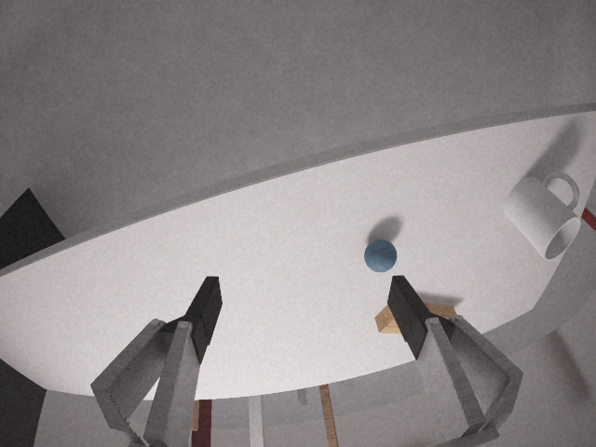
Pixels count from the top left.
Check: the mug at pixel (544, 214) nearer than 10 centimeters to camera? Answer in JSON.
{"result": false}
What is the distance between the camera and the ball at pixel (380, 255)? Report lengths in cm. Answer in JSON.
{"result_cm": 33.1}
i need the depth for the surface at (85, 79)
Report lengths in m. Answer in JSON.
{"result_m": 0.795}
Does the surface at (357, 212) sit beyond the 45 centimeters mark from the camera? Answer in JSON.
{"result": false}
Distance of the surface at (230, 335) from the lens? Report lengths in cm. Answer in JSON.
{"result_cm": 47.5}
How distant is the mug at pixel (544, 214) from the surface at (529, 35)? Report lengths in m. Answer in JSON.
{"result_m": 1.268}
